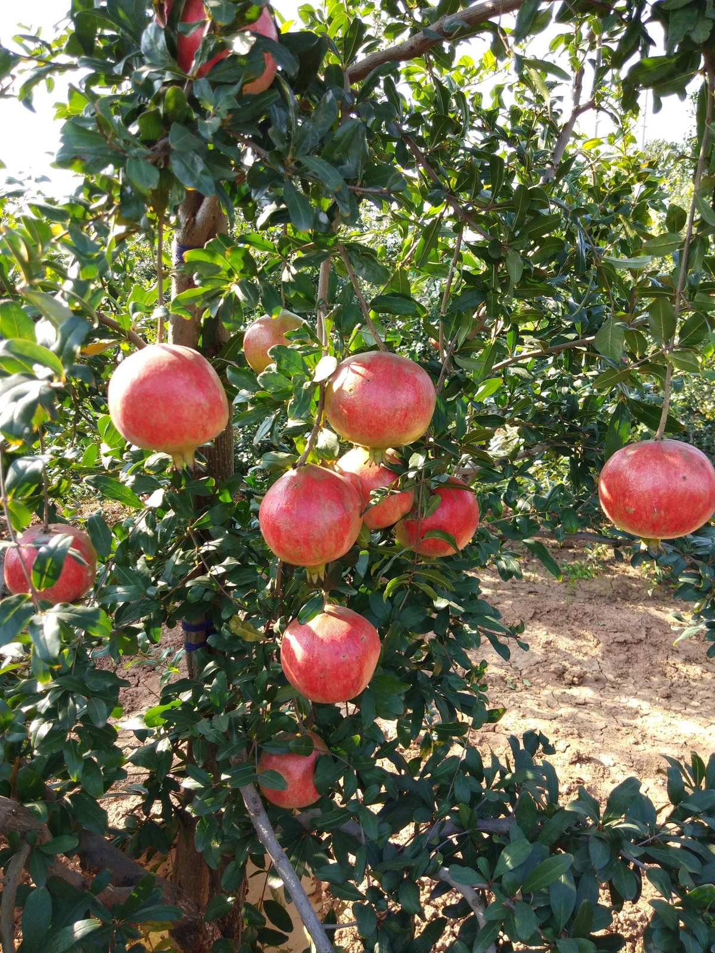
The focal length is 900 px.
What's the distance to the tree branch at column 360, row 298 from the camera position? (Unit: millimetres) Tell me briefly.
Roughly 683 mm from the viewpoint.

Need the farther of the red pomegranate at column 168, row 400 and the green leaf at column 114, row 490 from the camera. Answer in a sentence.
The green leaf lies farther out.

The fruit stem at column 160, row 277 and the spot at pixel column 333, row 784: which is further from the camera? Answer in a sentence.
I think the spot at pixel column 333, row 784.

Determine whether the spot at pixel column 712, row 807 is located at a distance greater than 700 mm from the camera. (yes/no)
Yes

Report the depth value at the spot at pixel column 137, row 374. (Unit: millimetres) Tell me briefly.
Estimated at 659 mm.

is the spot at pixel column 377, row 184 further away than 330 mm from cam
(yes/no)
Yes

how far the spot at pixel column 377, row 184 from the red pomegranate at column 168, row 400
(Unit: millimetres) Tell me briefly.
235 mm

